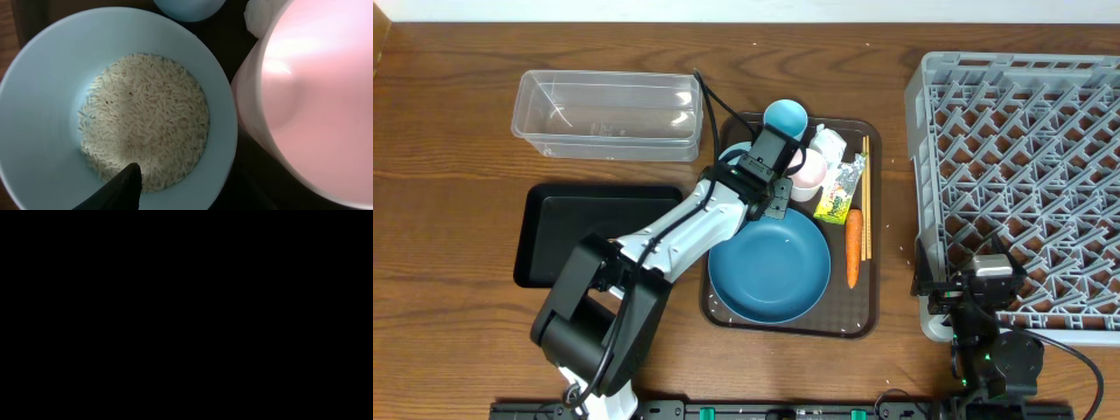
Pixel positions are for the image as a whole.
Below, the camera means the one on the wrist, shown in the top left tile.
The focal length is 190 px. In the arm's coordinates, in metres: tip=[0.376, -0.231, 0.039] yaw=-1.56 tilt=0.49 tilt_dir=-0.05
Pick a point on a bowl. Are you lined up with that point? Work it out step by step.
Bowl: pixel (35, 117)
Going straight down, the gripper lands at: (184, 157)
Offset right in the picture: about -0.087 m
Offset up in the picture: about 0.026 m
Picture right, in the arm's axes = (cos(yaw), sin(yaw)) = (cos(-1.56), sin(-1.56)) = (0.011, -1.000)
Picture up, in the arm's axes = (-sin(yaw), cos(yaw)) = (1.000, 0.011)
Move = offset right * picture right + offset up * picture up = -0.087 * (0.011, -1.000) + 0.026 * (1.000, 0.011) = (0.025, 0.087) m
Goal = tip + move = (0.376, -0.231) + (0.025, 0.087) = (0.401, -0.144) m
Length of the move = sqrt(0.025^2 + 0.087^2) = 0.091 m
Lined up (within 0.02 m)? 0.091 >= 0.02, so no
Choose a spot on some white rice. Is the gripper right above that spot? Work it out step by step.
White rice: pixel (146, 117)
Going straight down, the gripper lands at: (184, 157)
Offset right in the picture: about -0.026 m
Offset up in the picture: about 0.026 m
Picture right, in the arm's axes = (cos(yaw), sin(yaw)) = (cos(-1.56), sin(-1.56)) = (0.011, -1.000)
Picture up, in the arm's axes = (-sin(yaw), cos(yaw)) = (1.000, 0.011)
Move = offset right * picture right + offset up * picture up = -0.026 * (0.011, -1.000) + 0.026 * (1.000, 0.011) = (0.026, 0.026) m
Goal = tip + move = (0.376, -0.231) + (0.026, 0.026) = (0.402, -0.205) m
Length of the move = sqrt(0.026^2 + 0.026^2) = 0.037 m
Lined up (within 0.02 m)? 0.037 >= 0.02, so no
